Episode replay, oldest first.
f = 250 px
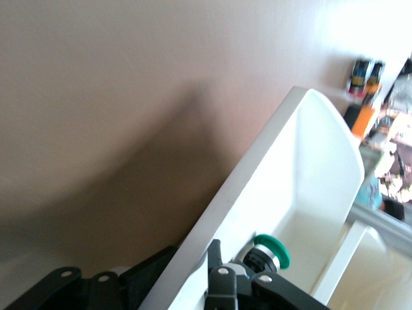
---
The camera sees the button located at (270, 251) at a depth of twenty-four centimetres.
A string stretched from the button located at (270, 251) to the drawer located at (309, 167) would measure ten centimetres.
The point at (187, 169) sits twenty-five centimetres from the camera.
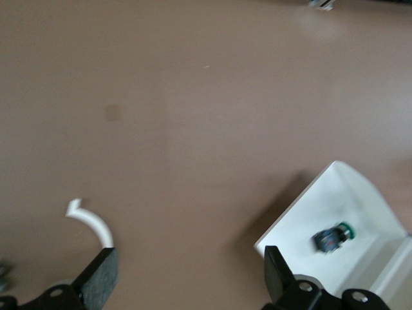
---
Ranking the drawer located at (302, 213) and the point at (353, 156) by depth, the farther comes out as the point at (353, 156).
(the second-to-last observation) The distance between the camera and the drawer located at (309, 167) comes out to twenty-seven centimetres.
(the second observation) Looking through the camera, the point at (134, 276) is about forty-six centimetres away.
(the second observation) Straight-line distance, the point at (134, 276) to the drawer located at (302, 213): thirty-seven centimetres.
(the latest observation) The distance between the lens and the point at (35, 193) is forty-one centimetres.
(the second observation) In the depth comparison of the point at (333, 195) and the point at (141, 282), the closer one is the point at (141, 282).
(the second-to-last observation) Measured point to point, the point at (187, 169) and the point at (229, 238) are eight centimetres apart.
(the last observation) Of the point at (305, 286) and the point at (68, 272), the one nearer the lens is the point at (305, 286).
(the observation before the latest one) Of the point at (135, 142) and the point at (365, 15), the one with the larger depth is the point at (365, 15).
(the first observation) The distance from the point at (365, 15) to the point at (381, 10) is ten centimetres.
